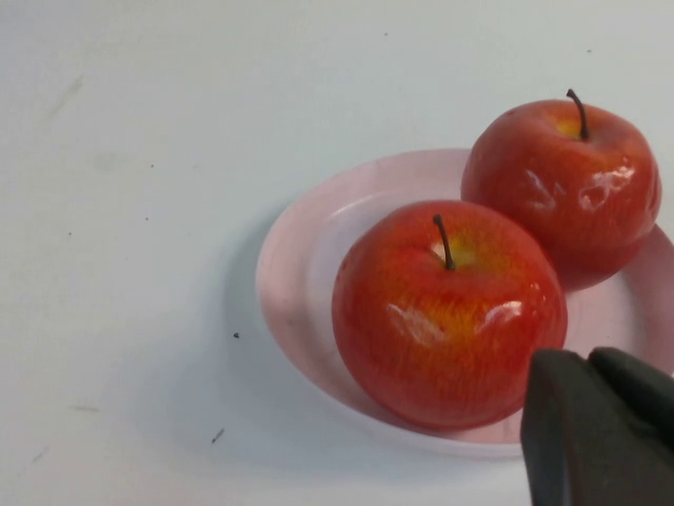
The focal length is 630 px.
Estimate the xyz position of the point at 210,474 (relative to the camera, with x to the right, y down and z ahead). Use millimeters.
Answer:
(-44, 77, 230)

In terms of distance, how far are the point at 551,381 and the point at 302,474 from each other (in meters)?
0.148

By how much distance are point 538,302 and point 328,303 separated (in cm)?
11.3

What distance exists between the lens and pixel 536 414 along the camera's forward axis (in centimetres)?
10.8

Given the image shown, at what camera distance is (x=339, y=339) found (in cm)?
21.5

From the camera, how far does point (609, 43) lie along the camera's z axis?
1.550 ft

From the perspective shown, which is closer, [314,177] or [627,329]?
[627,329]

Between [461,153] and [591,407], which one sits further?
[461,153]

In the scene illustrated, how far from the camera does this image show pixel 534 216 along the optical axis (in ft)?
0.784

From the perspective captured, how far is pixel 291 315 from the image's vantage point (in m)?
0.279

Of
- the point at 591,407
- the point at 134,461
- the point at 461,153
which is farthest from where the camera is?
the point at 461,153

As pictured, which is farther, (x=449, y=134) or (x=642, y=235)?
(x=449, y=134)

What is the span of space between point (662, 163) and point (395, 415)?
0.242 meters

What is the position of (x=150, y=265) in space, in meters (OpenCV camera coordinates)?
(-0.091, 0.002, 0.318)

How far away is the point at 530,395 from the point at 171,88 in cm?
40.8

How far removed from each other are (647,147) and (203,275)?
0.201 meters

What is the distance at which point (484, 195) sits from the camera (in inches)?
10.08

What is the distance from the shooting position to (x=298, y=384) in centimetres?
25.7

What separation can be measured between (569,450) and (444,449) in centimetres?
14.5

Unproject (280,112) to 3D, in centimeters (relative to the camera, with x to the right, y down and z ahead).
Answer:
(-3.5, -10.0, 42.6)

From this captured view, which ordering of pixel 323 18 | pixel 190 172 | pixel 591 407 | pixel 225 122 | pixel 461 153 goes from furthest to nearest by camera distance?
pixel 323 18 → pixel 225 122 → pixel 190 172 → pixel 461 153 → pixel 591 407

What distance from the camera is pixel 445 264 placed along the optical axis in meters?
0.198

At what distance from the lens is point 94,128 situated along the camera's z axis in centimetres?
42.4
